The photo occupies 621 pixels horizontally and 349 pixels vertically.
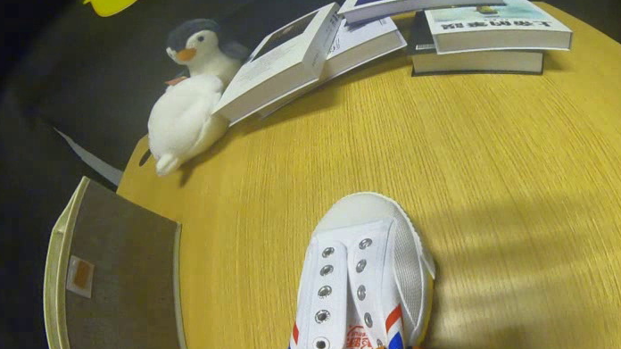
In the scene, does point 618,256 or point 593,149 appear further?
point 593,149

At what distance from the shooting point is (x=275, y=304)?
0.830 feet

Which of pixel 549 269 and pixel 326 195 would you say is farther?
pixel 326 195

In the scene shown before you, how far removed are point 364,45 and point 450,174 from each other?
230 mm

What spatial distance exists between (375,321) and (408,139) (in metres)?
0.207

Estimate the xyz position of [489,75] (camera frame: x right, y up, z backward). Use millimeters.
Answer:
(190, 145, -278)

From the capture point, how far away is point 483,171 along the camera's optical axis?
0.219 m

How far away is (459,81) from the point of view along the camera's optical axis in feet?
0.958

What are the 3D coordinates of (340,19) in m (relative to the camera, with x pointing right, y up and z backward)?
(0.024, 0.315, -0.447)

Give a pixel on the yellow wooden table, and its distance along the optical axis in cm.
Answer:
(576, 198), 16.2 cm

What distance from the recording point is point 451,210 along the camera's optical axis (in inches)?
8.48

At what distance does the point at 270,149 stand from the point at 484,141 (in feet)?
0.831

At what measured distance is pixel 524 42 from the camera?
227 mm

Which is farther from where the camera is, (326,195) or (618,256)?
(326,195)

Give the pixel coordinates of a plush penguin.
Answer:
[185,119]

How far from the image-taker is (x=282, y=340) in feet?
0.747

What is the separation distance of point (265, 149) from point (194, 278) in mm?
208

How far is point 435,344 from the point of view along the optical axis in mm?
161

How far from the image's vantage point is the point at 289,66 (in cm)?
32.3

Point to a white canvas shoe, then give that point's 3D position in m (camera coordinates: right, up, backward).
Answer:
(354,278), at (0.023, -0.068, -0.155)

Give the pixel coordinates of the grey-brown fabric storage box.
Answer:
(122, 304)
